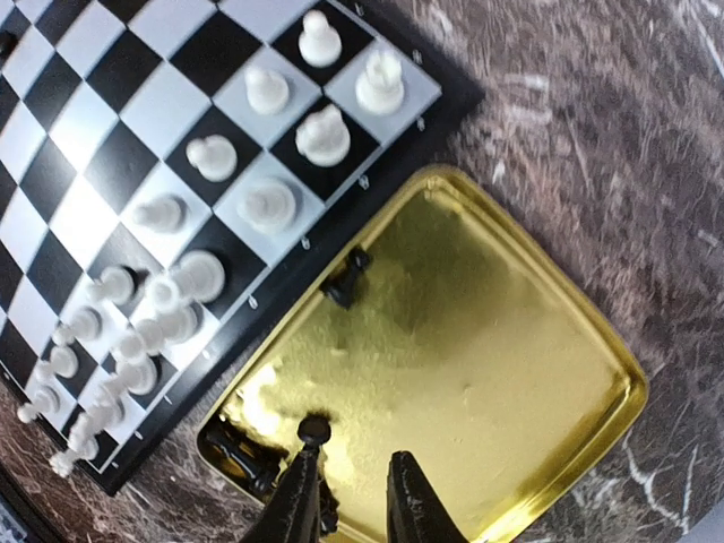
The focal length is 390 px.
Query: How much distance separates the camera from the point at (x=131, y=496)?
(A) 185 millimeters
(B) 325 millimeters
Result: (A) 185 millimeters
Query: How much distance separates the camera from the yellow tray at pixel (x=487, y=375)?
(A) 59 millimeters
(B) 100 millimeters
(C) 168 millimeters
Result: (C) 168 millimeters
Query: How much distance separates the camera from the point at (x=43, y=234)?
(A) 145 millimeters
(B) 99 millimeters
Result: (A) 145 millimeters
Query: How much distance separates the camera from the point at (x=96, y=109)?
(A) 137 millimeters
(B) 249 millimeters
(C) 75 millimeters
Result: (A) 137 millimeters
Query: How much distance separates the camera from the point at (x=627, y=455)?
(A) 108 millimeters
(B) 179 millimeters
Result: (B) 179 millimeters
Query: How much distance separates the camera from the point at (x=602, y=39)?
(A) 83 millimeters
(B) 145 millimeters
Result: (B) 145 millimeters
